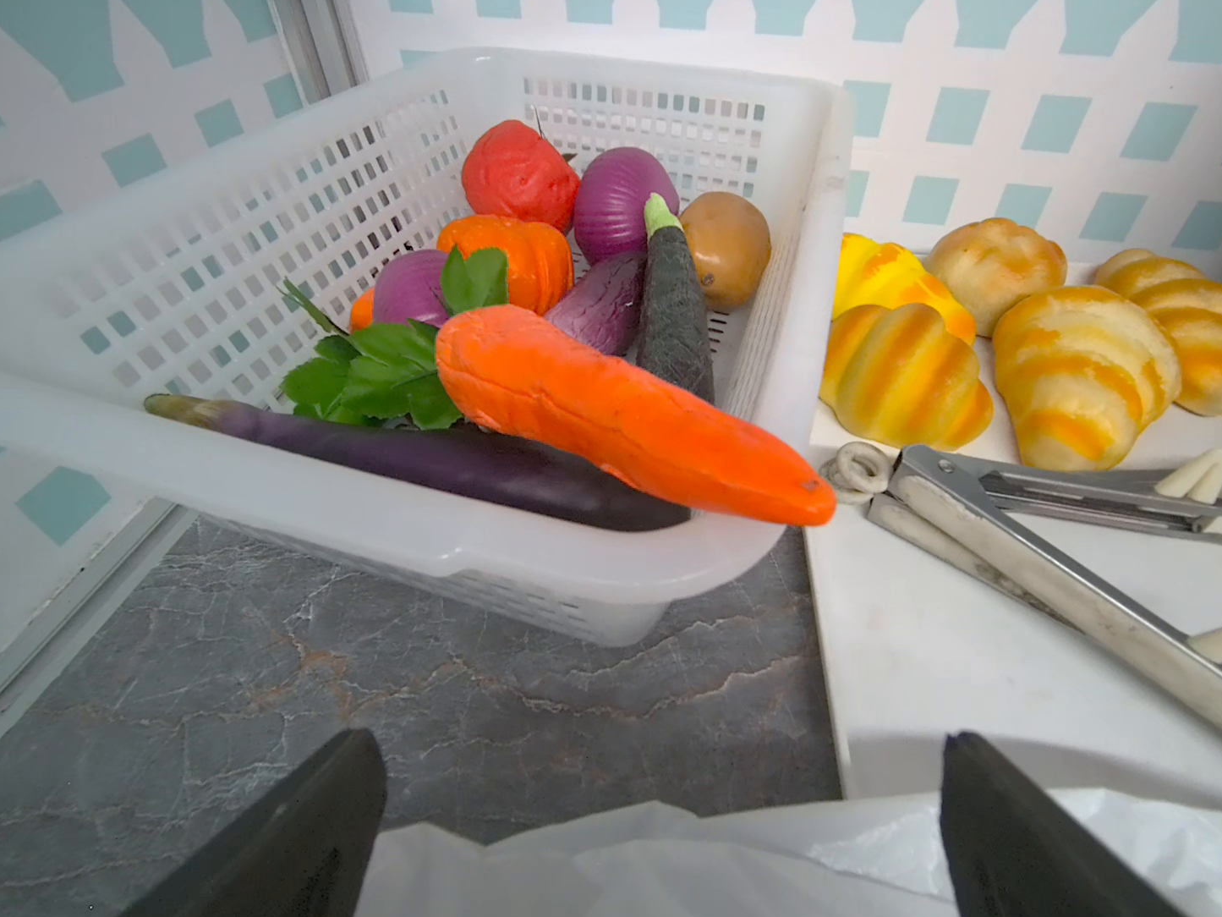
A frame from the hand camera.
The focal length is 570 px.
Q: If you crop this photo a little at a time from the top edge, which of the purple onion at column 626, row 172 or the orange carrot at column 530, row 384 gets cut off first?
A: The purple onion.
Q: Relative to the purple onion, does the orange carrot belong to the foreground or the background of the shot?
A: The foreground.
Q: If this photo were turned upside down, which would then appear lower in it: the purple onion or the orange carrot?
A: The purple onion.
